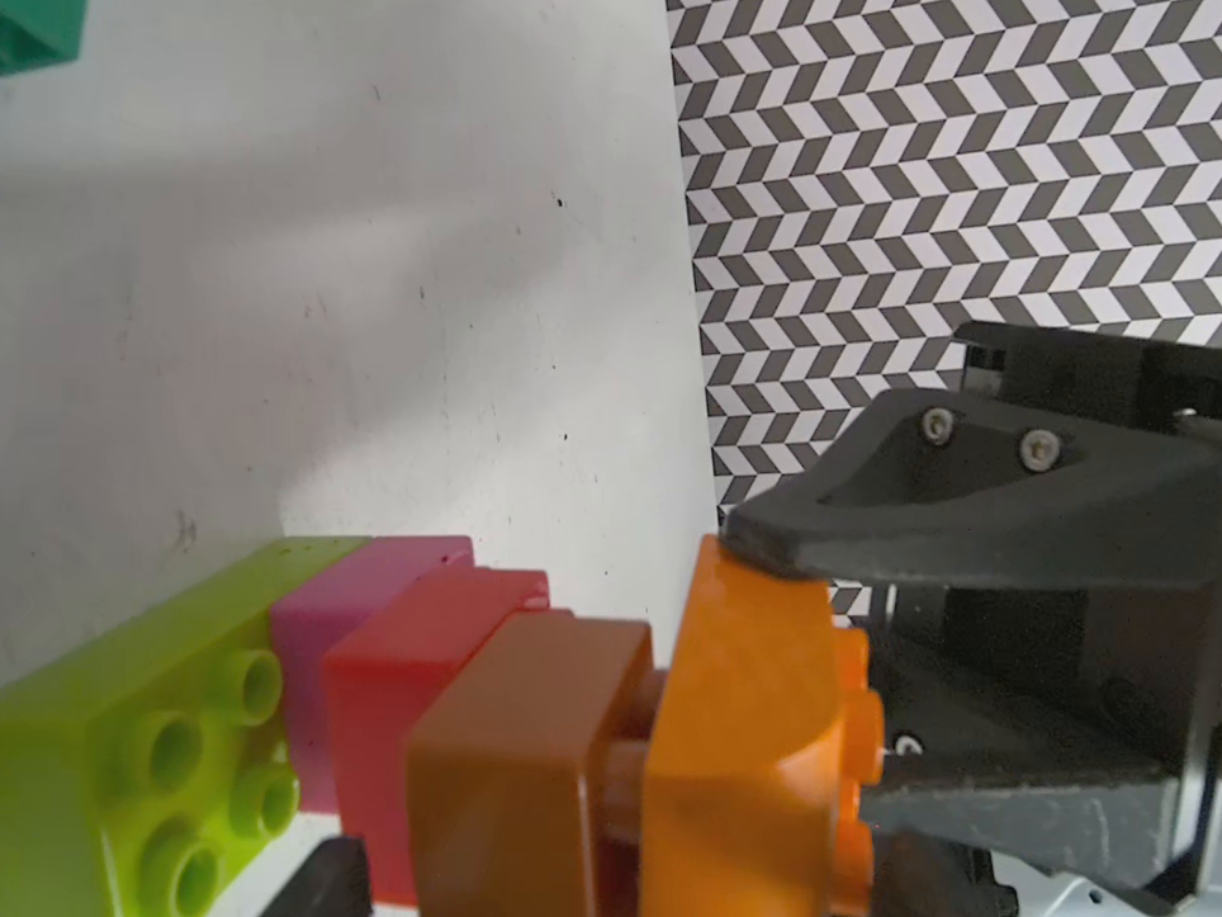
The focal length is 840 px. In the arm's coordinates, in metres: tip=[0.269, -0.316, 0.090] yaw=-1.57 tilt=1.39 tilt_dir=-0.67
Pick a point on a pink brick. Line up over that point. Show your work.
Pink brick: at (350, 590)
Spot straight below the gripper: (212, 841)
Error right in the picture ≈ 0.012 m
Error up in the picture ≈ 0.031 m
Picture right, in the arm's axes = (cos(yaw), sin(yaw)) = (cos(-1.57), sin(-1.57)) = (0.001, -1.000)
Picture up, in the arm's axes = (-sin(yaw), cos(yaw)) = (1.000, 0.001)
Move = error right · picture right + error up · picture up = 0.012 · (0.001, -1.000) + 0.031 · (1.000, 0.001) = (0.031, -0.012) m
Target = tip + move = (0.269, -0.316) + (0.031, -0.012) = (0.300, -0.328) m
Length of the move = √(0.031² + (-0.012)²) = 0.033 m
Lined up already (within 0.02 m)? 0.033 ≥ 0.02, so no
